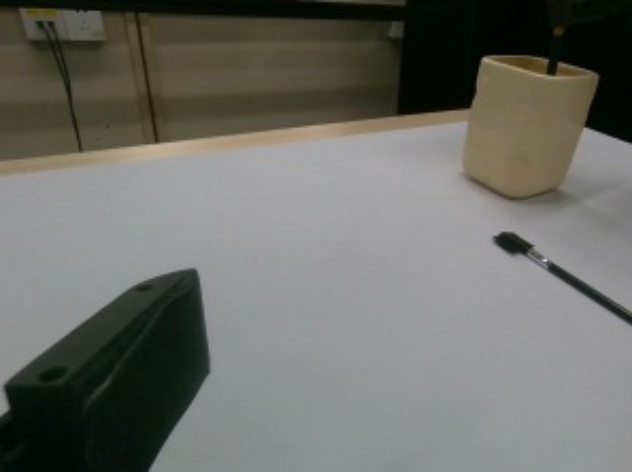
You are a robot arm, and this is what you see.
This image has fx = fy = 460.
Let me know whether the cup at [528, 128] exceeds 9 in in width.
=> no
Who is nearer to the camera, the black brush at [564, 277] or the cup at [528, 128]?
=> black brush
